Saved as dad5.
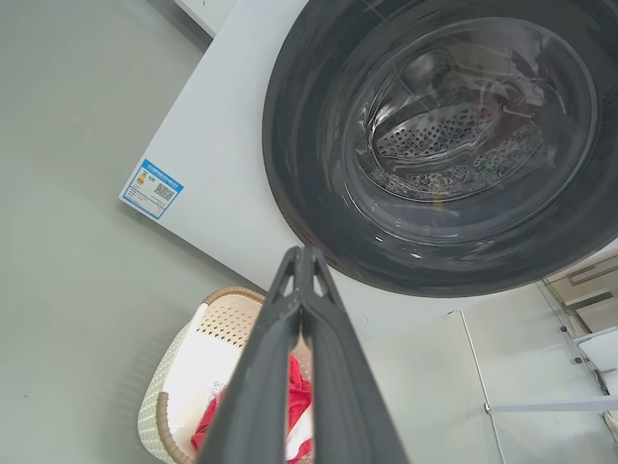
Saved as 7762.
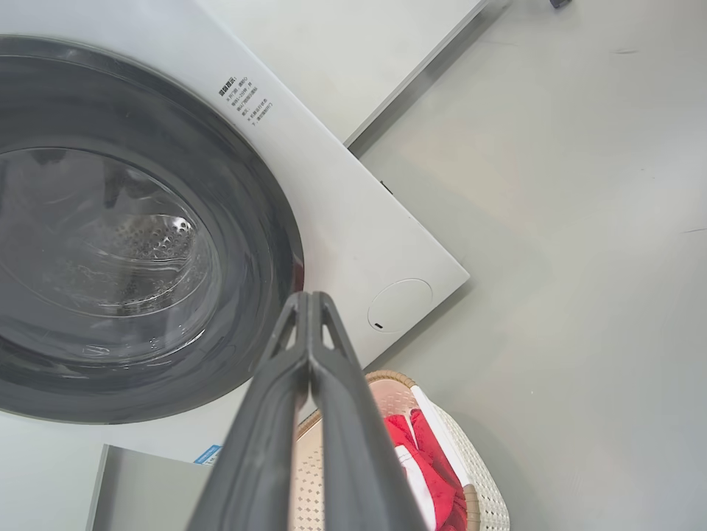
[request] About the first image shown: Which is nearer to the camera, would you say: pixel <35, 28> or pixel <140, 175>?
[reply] pixel <140, 175>
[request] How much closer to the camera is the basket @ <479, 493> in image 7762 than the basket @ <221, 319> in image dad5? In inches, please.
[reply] 6.3
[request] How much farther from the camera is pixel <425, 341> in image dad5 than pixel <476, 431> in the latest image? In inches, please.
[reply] 23.9
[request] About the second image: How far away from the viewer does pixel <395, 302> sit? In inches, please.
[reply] 22.3
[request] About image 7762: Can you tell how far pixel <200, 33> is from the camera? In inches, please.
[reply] 13.1
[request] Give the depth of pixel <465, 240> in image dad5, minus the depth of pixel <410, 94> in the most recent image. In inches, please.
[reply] -25.3
